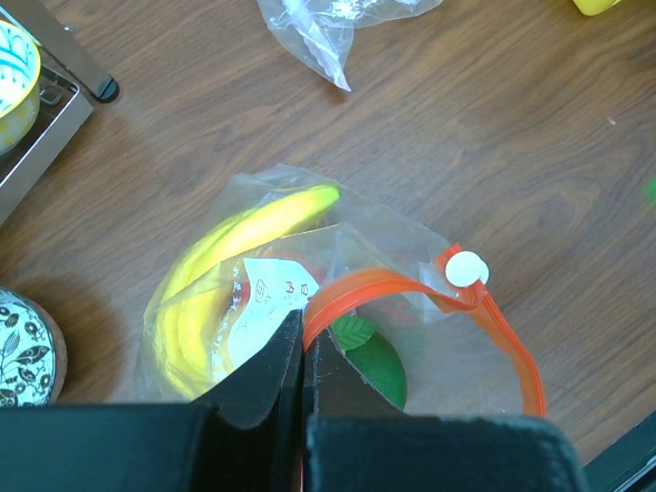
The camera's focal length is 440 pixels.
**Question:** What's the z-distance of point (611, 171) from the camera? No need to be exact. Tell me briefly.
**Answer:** The camera is separated from point (611, 171) by 36 centimetres.

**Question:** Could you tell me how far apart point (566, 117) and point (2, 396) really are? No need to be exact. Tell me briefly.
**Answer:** Between point (566, 117) and point (2, 396), the distance is 49 centimetres.

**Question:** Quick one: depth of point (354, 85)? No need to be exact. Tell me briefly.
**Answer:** The picture puts point (354, 85) at a depth of 37 centimetres.

